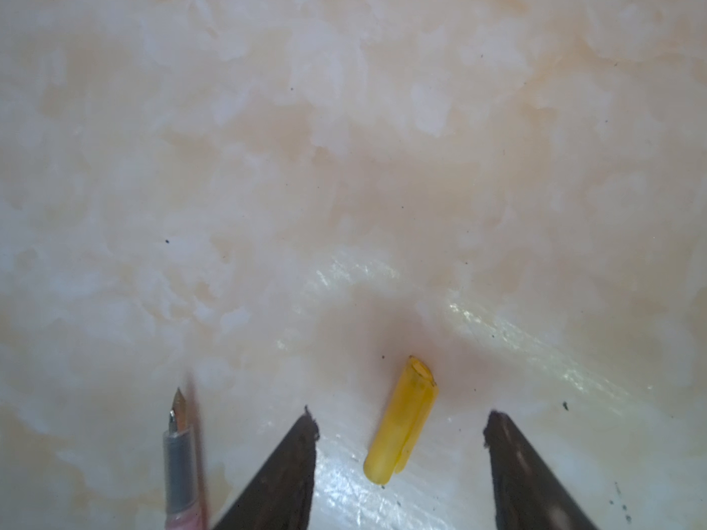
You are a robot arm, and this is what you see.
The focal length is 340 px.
Relative to the gripper's current aim, how far over and up or down is the yellow cap?
Answer: 0.0 in left, 1.3 in down
Tell me whether the jaws would still fall short of the yellow cap once pushed 0.37 in along their axis.
Answer: yes
